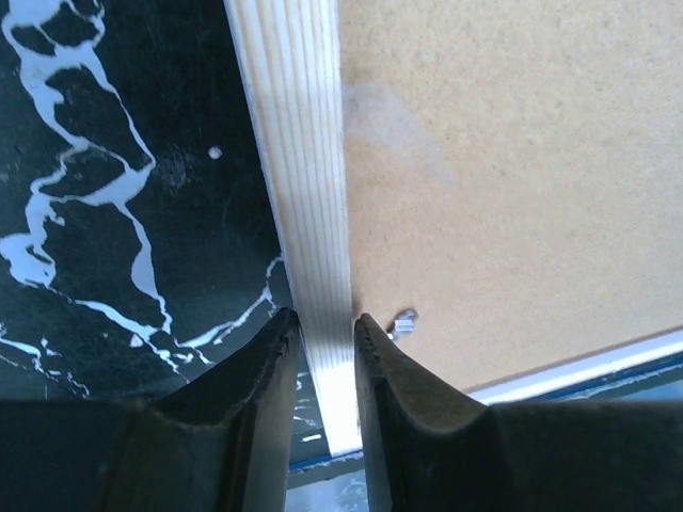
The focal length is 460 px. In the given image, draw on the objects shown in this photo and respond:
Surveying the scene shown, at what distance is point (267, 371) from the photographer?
0.092 metres

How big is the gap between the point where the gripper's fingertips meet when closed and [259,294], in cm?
2.3

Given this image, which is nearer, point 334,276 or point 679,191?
point 334,276

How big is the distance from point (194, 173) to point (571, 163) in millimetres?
99

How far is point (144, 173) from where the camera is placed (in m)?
0.106

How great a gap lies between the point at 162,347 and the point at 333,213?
93 mm

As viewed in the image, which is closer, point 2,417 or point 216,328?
point 2,417

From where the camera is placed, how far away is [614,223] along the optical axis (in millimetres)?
157

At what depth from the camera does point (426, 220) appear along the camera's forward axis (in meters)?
0.129

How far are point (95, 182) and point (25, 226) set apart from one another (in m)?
0.022

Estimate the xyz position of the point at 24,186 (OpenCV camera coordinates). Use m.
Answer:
(-0.070, -0.015, 0.099)

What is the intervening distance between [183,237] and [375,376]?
6.6 centimetres

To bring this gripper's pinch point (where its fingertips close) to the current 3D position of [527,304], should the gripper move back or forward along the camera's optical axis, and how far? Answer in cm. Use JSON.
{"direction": "forward", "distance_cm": 3.8}

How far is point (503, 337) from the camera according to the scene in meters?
0.203

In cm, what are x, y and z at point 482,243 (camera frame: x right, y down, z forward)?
(4.4, -0.4, 14.5)

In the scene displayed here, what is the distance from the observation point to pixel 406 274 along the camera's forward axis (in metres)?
0.147

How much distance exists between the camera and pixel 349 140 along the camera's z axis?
0.337 feet

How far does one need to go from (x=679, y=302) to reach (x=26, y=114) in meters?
0.276

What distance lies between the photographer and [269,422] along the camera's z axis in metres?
0.091

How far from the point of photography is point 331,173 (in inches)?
3.99

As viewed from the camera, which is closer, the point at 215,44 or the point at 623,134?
the point at 215,44

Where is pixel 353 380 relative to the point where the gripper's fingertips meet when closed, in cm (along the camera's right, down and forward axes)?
(1.0, 2.9, 2.8)

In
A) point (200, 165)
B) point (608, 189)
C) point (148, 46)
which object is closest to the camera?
point (148, 46)

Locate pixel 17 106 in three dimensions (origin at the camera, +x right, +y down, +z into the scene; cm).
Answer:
(-6.2, -2.9, 8.6)

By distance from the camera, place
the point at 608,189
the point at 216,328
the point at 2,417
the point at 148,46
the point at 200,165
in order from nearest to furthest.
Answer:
the point at 2,417 < the point at 148,46 < the point at 200,165 < the point at 608,189 < the point at 216,328

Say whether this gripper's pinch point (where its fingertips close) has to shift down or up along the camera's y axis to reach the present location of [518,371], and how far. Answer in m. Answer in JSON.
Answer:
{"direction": "down", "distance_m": 0.040}

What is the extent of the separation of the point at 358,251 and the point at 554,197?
60 mm
